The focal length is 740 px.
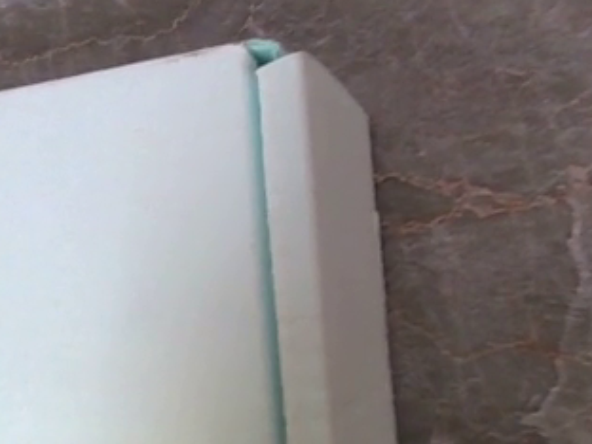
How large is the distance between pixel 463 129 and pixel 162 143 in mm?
55

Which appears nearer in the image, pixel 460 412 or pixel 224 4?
pixel 460 412

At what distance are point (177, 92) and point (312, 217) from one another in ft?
0.087

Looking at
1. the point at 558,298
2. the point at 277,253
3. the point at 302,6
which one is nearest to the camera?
the point at 277,253

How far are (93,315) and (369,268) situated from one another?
4.4 cm

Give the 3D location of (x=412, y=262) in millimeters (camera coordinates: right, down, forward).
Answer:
(21, 7, 133)

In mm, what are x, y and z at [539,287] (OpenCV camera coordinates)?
(42, 11, 125)

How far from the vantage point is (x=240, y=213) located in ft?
0.330

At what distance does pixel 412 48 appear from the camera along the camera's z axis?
5.39 inches

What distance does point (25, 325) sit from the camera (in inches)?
4.43

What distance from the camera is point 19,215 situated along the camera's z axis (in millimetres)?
114

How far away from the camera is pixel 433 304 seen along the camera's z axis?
13.1cm

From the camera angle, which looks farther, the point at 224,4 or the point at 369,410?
the point at 224,4

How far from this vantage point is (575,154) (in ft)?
0.407

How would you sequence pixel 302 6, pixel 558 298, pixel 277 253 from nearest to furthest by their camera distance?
pixel 277 253, pixel 558 298, pixel 302 6

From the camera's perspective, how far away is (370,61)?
14.0cm

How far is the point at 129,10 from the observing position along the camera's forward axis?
161 mm

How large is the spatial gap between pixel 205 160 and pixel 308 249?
1.9 centimetres

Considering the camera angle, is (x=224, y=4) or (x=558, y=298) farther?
(x=224, y=4)

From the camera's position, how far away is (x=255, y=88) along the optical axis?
0.102 m

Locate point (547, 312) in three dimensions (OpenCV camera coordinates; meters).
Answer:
(0.043, 0.016, 0.124)

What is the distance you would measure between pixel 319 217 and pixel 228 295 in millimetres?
16

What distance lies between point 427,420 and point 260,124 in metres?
0.063
